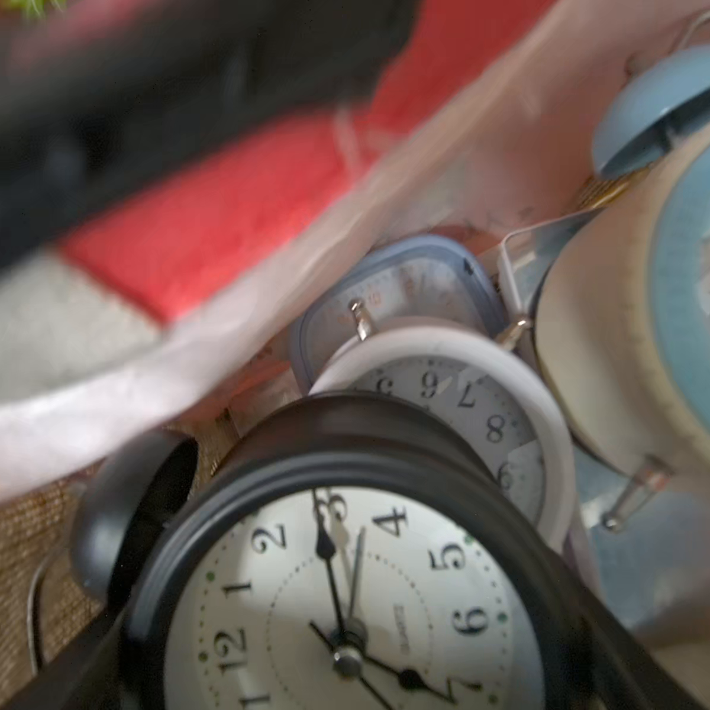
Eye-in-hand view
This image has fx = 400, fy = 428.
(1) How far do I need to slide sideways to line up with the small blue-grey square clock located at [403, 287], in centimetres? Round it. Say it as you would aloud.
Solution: right three centimetres
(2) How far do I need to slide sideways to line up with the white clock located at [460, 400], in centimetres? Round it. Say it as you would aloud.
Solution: right four centimetres
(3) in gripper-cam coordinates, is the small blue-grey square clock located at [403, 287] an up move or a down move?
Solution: up
